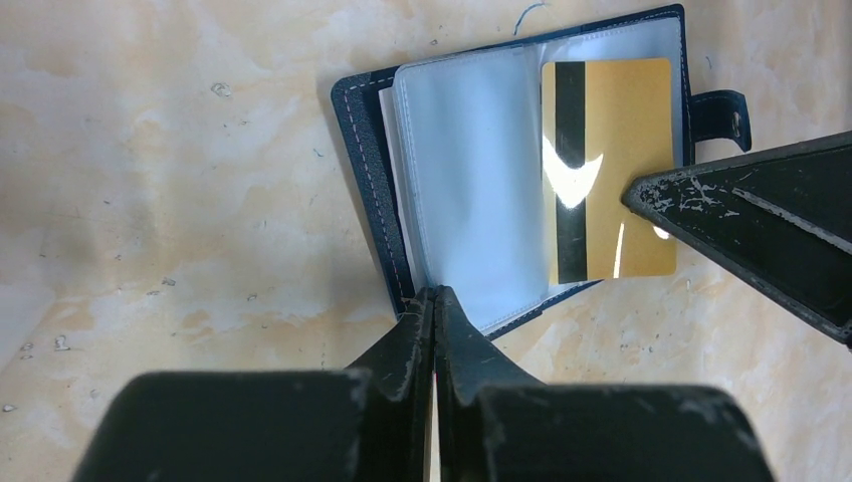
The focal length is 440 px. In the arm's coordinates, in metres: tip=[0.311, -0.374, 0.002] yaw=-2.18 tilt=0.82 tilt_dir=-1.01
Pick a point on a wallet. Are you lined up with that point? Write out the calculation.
Wallet: at (439, 115)
Going straight down, the gripper lands at: (433, 297)
Offset right in the picture ≈ -0.002 m
Offset up in the picture ≈ 0.059 m
Picture right, in the arm's axes = (cos(yaw), sin(yaw)) = (cos(-2.18), sin(-2.18)) = (-0.572, -0.820)
Picture up, in the arm's axes = (-sin(yaw), cos(yaw)) = (0.820, -0.572)
Move = offset right × picture right + offset up × picture up = -0.002 × (-0.572, -0.820) + 0.059 × (0.820, -0.572) = (0.050, -0.032) m
Goal = tip + move = (0.311, -0.374) + (0.050, -0.032) = (0.361, -0.406) m
Distance to move = √(0.050² + (-0.032)²) = 0.059 m
Lined up (within 0.02 m)? 0.059 ≥ 0.02, so no
